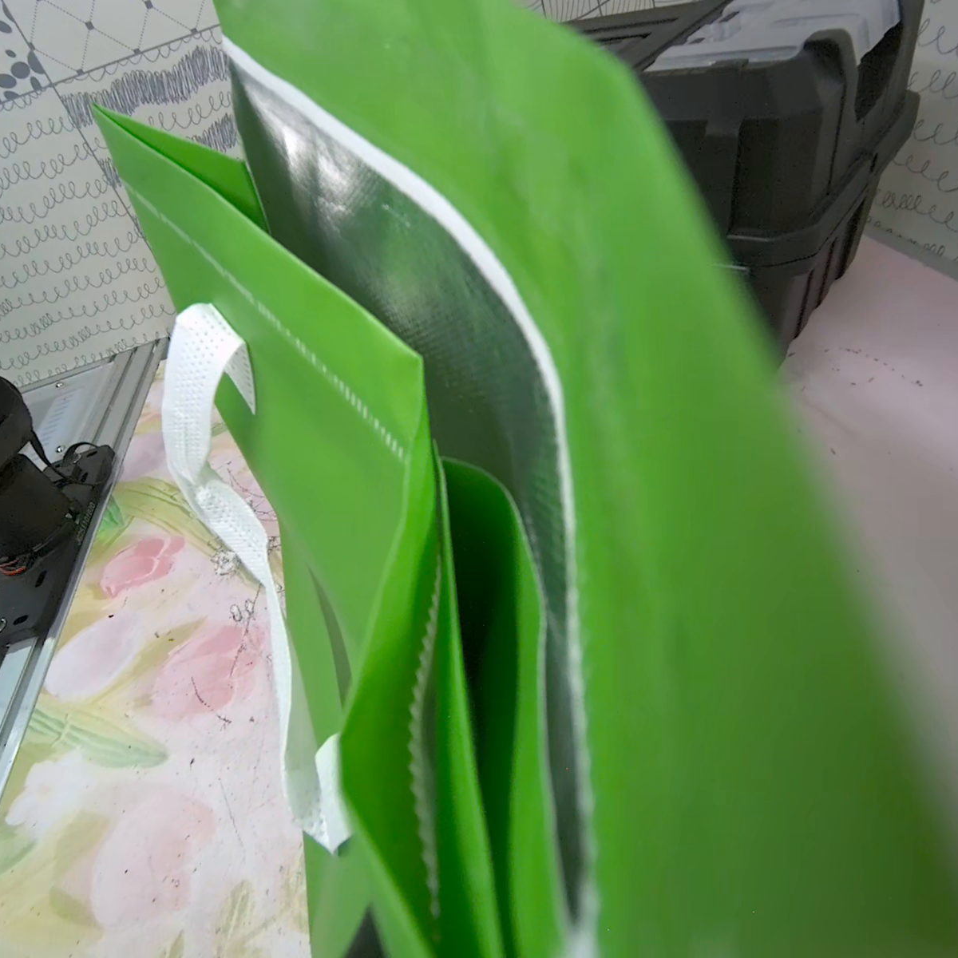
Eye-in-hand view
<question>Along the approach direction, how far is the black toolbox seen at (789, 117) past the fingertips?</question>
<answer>24.4cm</answer>
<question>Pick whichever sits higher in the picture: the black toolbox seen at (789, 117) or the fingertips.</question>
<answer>The black toolbox seen at (789, 117)</answer>
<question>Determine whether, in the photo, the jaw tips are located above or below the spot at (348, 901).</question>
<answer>Above</answer>
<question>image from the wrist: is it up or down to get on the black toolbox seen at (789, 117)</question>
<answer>Up</answer>
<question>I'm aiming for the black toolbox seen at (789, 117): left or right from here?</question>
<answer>Right</answer>
